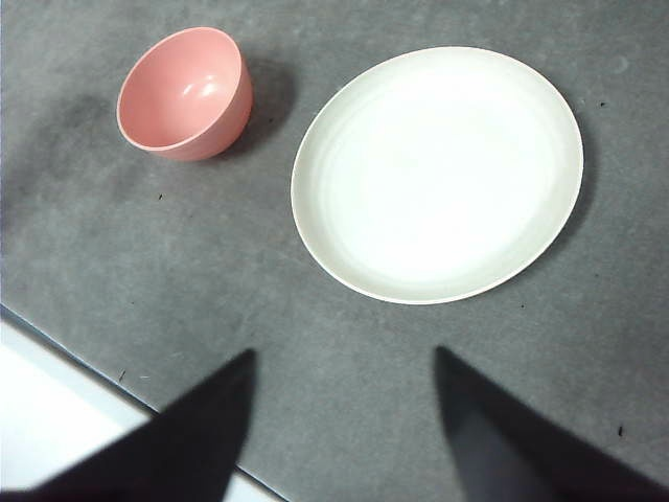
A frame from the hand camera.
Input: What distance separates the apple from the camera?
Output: no apple in this image
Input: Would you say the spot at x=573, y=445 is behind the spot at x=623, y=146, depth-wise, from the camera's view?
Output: no
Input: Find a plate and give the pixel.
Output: x=437, y=173
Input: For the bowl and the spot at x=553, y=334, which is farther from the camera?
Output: the bowl
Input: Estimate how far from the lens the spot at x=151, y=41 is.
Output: 52 cm
